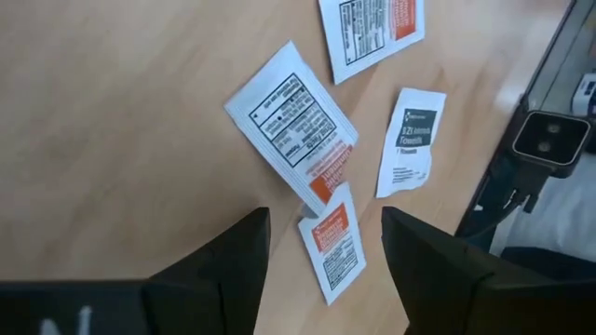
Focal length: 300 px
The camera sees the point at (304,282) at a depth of 6 inches.
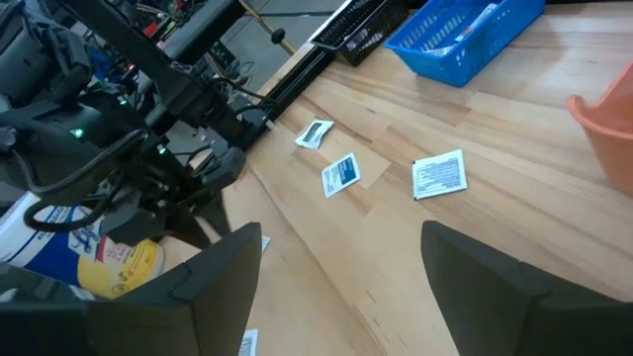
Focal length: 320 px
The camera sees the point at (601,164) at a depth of 8 inches.
